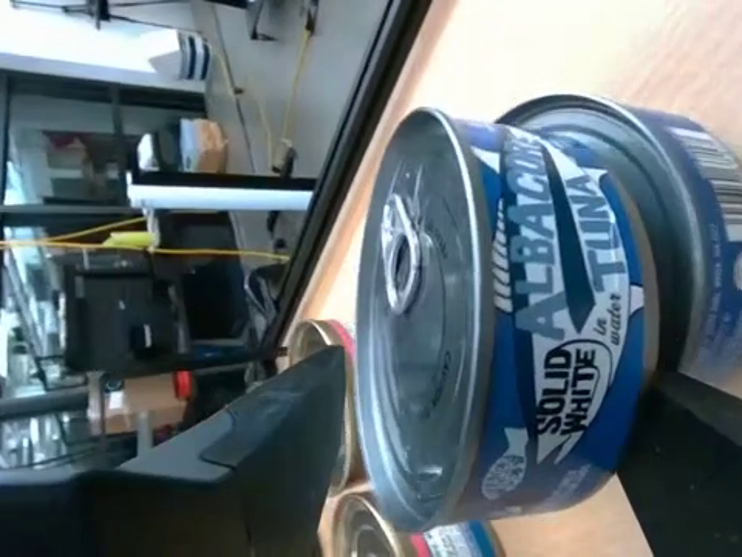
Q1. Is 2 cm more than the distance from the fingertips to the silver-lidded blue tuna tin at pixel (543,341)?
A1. no

